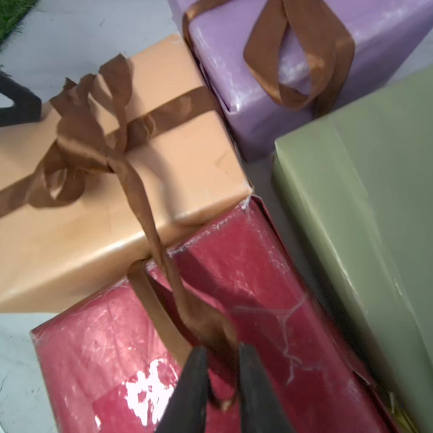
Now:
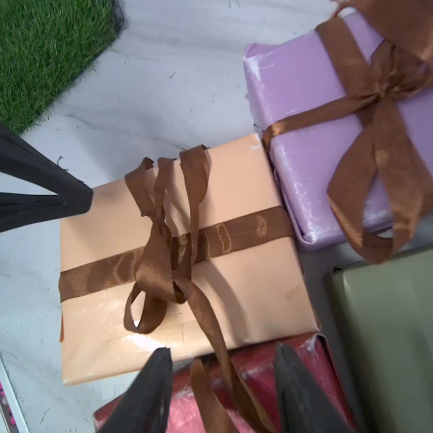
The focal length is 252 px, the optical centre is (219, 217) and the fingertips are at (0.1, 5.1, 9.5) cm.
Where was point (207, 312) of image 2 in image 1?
[136, 186]
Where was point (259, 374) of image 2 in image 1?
[197, 242]
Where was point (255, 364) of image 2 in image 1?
[192, 236]
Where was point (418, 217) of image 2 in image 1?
[333, 61]
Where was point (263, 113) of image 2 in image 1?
[180, 7]
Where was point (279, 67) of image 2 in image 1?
out of view
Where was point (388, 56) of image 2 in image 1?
out of view
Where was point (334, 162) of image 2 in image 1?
[248, 30]
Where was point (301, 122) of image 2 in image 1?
[214, 2]
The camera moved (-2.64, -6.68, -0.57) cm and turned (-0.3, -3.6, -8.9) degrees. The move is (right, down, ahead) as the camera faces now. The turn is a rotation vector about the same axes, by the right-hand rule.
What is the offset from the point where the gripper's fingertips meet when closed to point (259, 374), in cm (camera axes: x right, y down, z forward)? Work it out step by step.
Same point in image 1: (197, 242)
Lens distortion: small
With the camera's turn undone = (197, 242) rotated by (0.3, 3.6, 8.9) degrees = (209, 238)
Disparity in y = 238 − 374 = -136 px
Pixels from centre = 238 − 217 = 21 px
Depth = (focal length × move down − pixels from centre × move ahead) / disparity = (252 × (-6.68) − 21 × (-0.57)) / (-136) = (-1683.36 − (-11.97)) / (-136) = -1671.39 / (-136) = 12.3 cm
Right of the camera ≈ 2.0 cm
Down from the camera ≈ 7.2 cm
Offset = (right, down, depth) − fingertips = (2.0, 7.2, 12.3) − (0.1, 5.1, 9.5) = (1.9, 2.1, 2.8) cm
Between the fingers? no
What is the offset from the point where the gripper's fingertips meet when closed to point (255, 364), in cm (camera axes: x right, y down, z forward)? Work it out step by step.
Same point in image 1: (192, 236)
Lens distortion: small
With the camera's turn undone = (192, 236) rotated by (0.3, 3.6, 8.9) degrees = (205, 231)
Disparity in y = 231 − 364 = -133 px
Pixels from centre = 231 − 217 = 14 px
Depth = (focal length × move down − pixels from centre × move ahead) / disparity = (252 × (-6.68) − 14 × (-0.57)) / (-133) = (-1683.36 − (-7.98)) / (-133) = -1675.38 / (-133) = 12.6 cm
Right of the camera ≈ 1.8 cm
Down from the camera ≈ 6.9 cm
Offset = (right, down, depth) − fingertips = (1.8, 6.9, 12.6) − (0.1, 5.1, 9.5) = (1.7, 1.8, 3.1) cm
Between the fingers? no
